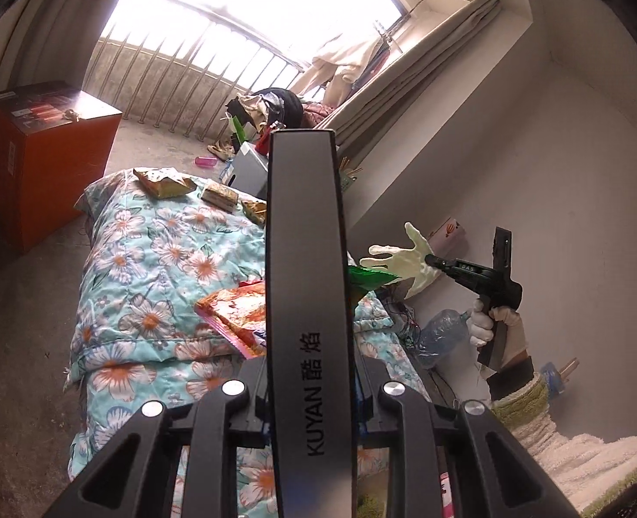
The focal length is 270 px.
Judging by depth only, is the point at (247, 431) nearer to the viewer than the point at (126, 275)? Yes.
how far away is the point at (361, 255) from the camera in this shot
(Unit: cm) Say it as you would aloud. One hundred ninety-seven centimetres.
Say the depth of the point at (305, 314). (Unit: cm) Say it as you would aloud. Eight centimetres.
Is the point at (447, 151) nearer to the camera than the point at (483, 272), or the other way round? The point at (483, 272).
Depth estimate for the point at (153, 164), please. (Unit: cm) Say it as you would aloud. One hundred thirty-five centimetres.
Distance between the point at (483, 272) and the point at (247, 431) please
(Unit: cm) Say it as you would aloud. Thirty-eight centimetres.
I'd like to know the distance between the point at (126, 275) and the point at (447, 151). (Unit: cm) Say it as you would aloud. One hundred eighty-four centimetres.
